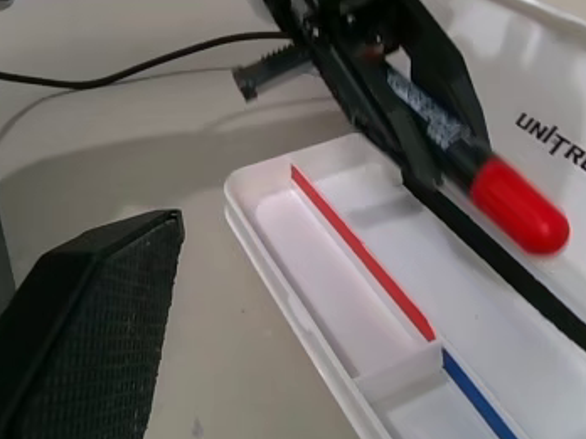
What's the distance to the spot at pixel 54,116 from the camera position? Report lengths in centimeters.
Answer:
43.6 cm.
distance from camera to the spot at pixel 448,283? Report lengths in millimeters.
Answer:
276 mm.
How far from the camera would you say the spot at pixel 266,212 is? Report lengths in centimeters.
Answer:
33.2 cm.
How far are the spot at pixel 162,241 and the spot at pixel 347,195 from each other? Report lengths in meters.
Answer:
0.244 m.
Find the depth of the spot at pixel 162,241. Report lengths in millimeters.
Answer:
96 mm.
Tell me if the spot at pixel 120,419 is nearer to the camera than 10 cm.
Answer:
Yes.
